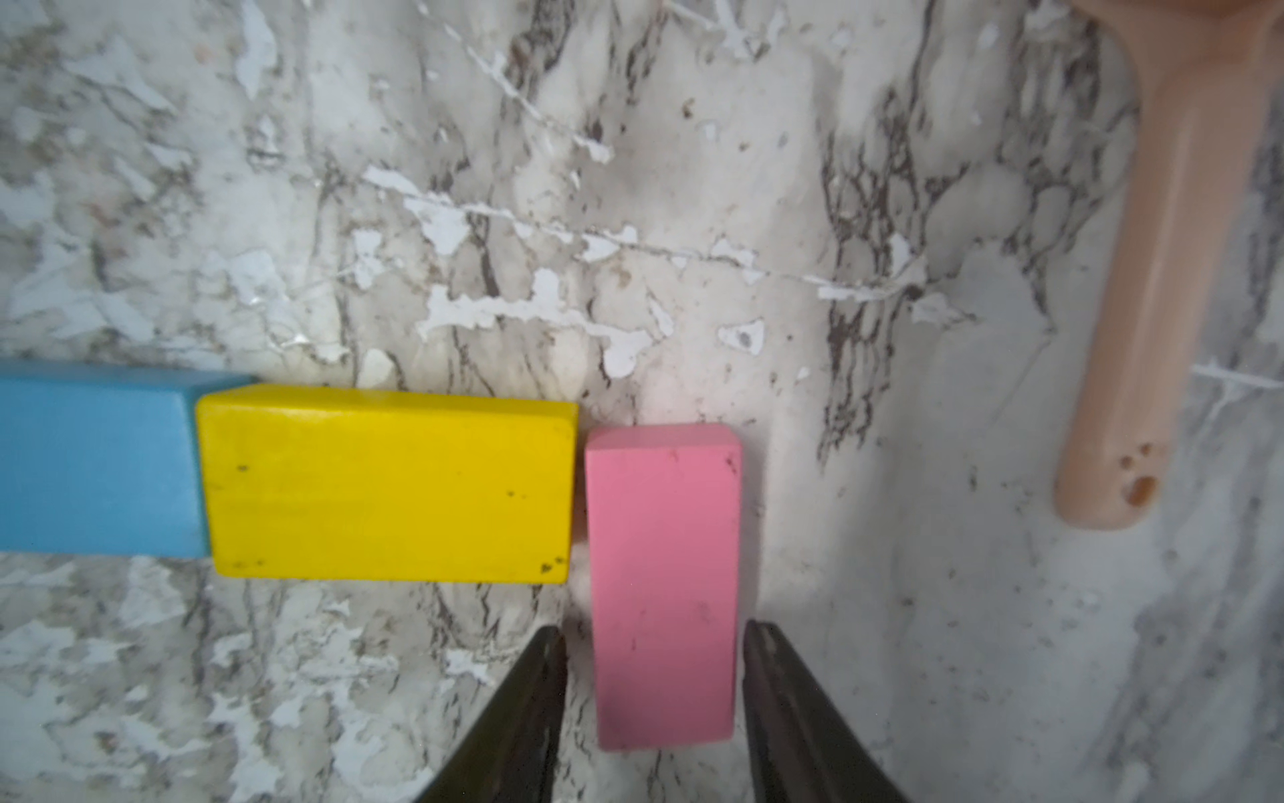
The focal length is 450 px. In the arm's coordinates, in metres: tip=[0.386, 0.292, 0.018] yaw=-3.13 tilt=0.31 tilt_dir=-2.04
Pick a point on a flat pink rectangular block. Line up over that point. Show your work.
Flat pink rectangular block: at (664, 557)
Where the gripper would land: (647, 656)
Error right in the image ≈ 0.002 m
Error up in the image ≈ 0.024 m
Image right, in the arm's axes = (cos(yaw), sin(yaw)) = (cos(-3.13), sin(-3.13)) = (-1.000, -0.012)
Image up, in the arm's axes = (-sin(yaw), cos(yaw)) = (0.012, -1.000)
Move = error right × image right + error up × image up = 0.002 × (-1.000, -0.012) + 0.024 × (0.012, -1.000) = (-0.002, -0.024) m
Target = tip + move = (0.386, 0.292) + (-0.002, -0.024) = (0.384, 0.268) m
Length of the move = √((-0.002)² + (-0.024)²) = 0.024 m
Lined up before the move (within 0.02 m)? 0.024 ≥ 0.02, so no
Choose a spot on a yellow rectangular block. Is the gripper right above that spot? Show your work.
Yellow rectangular block: at (388, 480)
Where the gripper would land: (647, 656)
Error right in the image ≈ -0.046 m
Error up in the image ≈ 0.041 m
Image right, in the arm's axes = (cos(yaw), sin(yaw)) = (cos(-3.13), sin(-3.13)) = (-1.000, -0.012)
Image up, in the arm's axes = (-sin(yaw), cos(yaw)) = (0.012, -1.000)
Move = error right × image right + error up × image up = -0.046 × (-1.000, -0.012) + 0.041 × (0.012, -1.000) = (0.046, -0.040) m
Target = tip + move = (0.386, 0.292) + (0.046, -0.040) = (0.432, 0.252) m
Length of the move = √(0.046² + (-0.040)²) = 0.061 m
Lined up (within 0.02 m)? 0.061 ≥ 0.02, so no
